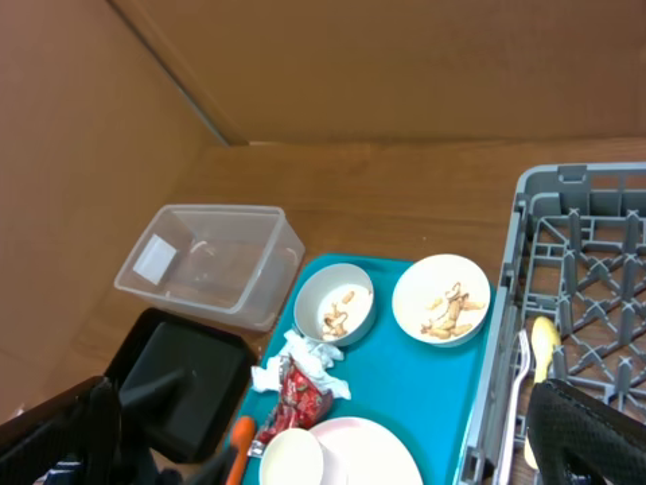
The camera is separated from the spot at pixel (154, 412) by 17 inches.
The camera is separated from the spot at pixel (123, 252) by 39 inches.
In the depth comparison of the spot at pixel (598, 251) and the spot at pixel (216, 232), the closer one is the spot at pixel (598, 251).
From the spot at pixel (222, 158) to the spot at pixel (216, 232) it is 11 inches.
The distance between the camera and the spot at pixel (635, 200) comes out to 19 inches.
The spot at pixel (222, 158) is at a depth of 41 inches.
